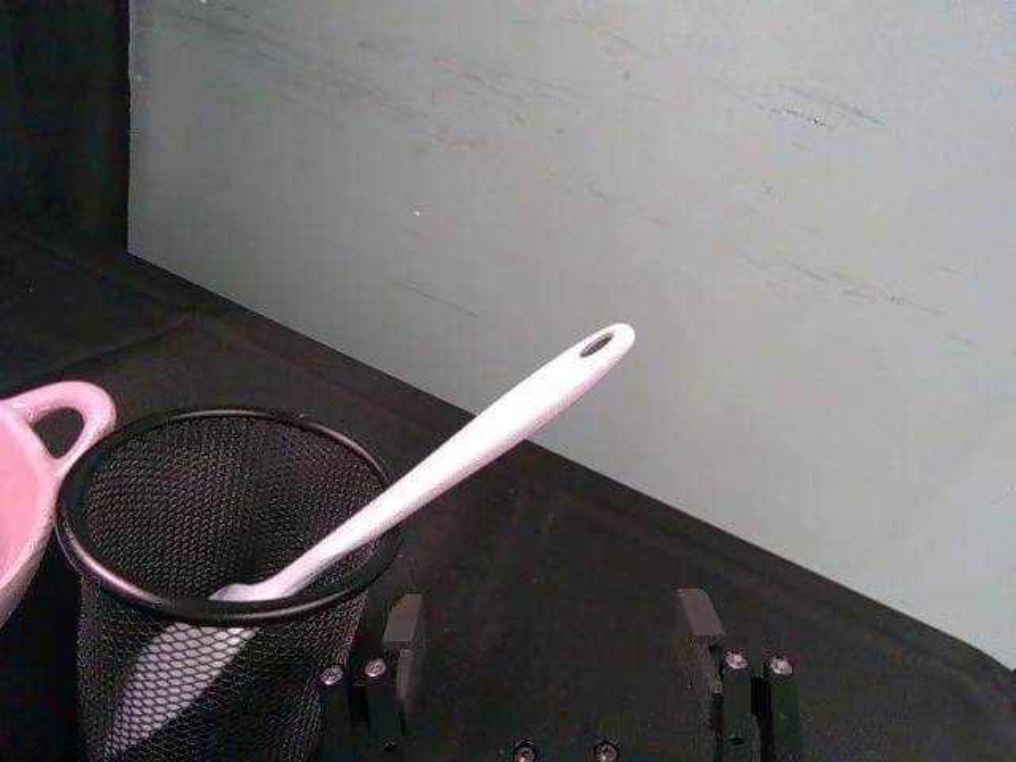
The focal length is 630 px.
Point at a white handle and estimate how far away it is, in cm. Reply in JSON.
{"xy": [577, 369], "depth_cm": 16.1}
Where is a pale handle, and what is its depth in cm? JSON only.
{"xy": [75, 396], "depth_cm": 23.5}
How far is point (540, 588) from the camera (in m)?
0.332
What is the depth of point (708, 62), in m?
0.589
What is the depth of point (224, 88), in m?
0.752
